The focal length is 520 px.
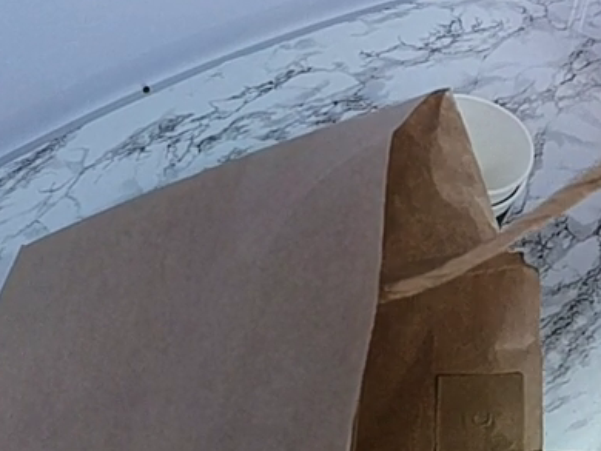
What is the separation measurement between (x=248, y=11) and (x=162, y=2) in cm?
10.8

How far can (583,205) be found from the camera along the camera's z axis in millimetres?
422

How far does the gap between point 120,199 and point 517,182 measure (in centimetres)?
36.1

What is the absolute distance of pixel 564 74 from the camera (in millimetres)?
527

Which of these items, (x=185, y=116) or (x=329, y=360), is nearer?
(x=329, y=360)

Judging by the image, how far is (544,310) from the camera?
1.218 ft

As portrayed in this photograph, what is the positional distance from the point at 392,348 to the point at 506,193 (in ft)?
0.408

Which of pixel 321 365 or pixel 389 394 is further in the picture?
pixel 389 394

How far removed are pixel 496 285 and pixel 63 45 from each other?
1.678 feet

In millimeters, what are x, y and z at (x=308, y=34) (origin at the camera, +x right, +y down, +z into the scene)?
(9, -233, 608)

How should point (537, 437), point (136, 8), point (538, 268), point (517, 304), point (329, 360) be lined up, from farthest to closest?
1. point (136, 8)
2. point (538, 268)
3. point (517, 304)
4. point (537, 437)
5. point (329, 360)

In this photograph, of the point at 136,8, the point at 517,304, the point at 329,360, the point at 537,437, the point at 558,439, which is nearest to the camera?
the point at 329,360

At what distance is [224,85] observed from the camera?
0.566 metres

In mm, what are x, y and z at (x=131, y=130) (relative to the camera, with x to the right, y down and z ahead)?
(-184, -104, 542)

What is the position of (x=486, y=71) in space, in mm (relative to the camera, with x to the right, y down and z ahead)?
(206, -174, 540)

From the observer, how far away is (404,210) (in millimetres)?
182

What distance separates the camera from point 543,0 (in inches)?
24.50

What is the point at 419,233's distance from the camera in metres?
0.187

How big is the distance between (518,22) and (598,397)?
1.568 feet

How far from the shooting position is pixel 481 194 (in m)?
0.173

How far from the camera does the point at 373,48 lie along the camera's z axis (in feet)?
1.899

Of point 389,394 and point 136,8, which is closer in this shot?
point 389,394

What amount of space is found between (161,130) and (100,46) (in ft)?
0.415
